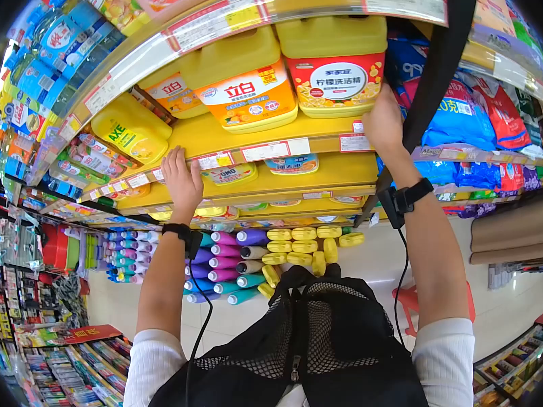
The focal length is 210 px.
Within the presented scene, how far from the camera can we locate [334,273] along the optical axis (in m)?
1.223

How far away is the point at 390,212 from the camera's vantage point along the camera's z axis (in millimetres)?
306

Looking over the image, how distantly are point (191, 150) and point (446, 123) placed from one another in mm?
518

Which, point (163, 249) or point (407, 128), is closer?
point (407, 128)

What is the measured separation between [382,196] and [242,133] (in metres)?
0.271

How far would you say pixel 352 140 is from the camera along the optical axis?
0.339 meters

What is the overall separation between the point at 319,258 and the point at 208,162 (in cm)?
91.1

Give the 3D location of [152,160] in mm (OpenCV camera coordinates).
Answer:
(-297, -109, 453)

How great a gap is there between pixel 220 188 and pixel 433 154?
62.0 cm

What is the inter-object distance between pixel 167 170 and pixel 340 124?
372 millimetres

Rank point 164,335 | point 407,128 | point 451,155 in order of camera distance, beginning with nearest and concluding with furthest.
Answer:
point 164,335
point 407,128
point 451,155

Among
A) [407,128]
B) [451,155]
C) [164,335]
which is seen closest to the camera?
[164,335]

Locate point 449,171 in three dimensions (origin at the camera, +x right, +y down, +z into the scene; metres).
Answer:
(0.565, -0.107, 0.476)

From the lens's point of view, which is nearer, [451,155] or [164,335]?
[164,335]

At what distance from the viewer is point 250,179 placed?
64.0cm

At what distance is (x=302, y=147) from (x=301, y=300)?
11.76 inches

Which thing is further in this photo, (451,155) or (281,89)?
(451,155)

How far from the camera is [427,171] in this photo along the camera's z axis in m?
0.488

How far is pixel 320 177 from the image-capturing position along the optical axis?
1.942 ft

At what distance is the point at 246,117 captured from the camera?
33.1 centimetres

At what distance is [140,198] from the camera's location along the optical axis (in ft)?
2.648

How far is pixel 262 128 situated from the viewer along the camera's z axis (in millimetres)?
352

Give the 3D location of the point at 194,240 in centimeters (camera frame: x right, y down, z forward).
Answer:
(-17.4, 8.3, 44.3)
